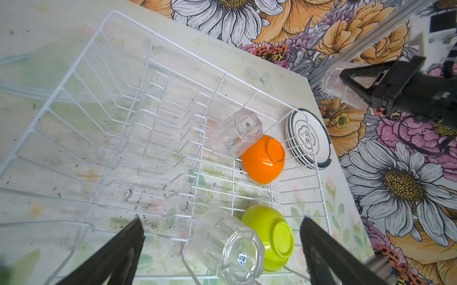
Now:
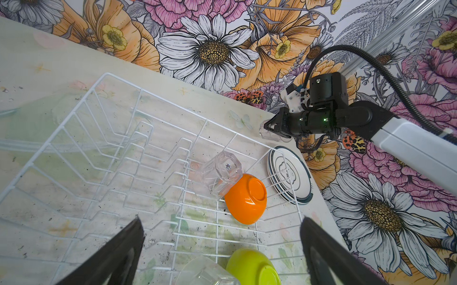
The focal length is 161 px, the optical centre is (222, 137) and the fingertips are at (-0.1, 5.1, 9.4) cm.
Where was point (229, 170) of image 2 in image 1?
[248, 129]
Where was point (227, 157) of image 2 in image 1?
[247, 115]
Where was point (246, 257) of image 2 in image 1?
[261, 212]
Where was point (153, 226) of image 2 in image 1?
[172, 179]
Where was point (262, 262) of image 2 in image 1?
[276, 218]
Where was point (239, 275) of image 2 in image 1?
[255, 227]
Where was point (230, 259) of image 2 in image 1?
[245, 213]
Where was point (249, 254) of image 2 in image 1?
[263, 210]
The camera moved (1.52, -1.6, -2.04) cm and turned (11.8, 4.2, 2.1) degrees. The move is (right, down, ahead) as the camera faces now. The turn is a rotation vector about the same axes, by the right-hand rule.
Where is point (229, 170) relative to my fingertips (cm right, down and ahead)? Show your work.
In image 1: (248, 129)
Lens distortion: small
Without the rotation = (248, 129) rotated by (-11.8, -4.2, -2.1) degrees = (236, 162)
Parallax in y = 162 - 170 = -8 px, too small to triangulate
Estimated depth ≈ 31.9 cm
Right of the camera ≈ 1.3 cm
Down from the camera ≈ 6.1 cm
Offset = (right, down, depth) - fingertips = (1.3, 6.1, 31.9) - (-0.1, 5.1, 9.4) = (1.4, 1.0, 22.5) cm
Between the fingers? no
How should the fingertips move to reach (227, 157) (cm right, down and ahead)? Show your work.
In image 1: (247, 115)
Lens distortion: small
Without the rotation = (247, 115) rotated by (-11.8, -4.2, -2.1) degrees = (235, 148)
Parallax in y = 148 - 157 = -9 px, too small to triangulate
Estimated depth ≈ 33.3 cm
Right of the camera ≈ 0.9 cm
Down from the camera ≈ 3.9 cm
Offset = (right, down, depth) - fingertips = (0.9, 3.9, 33.3) - (-0.1, 5.1, 9.4) = (1.0, -1.2, 23.9) cm
Between the fingers? no
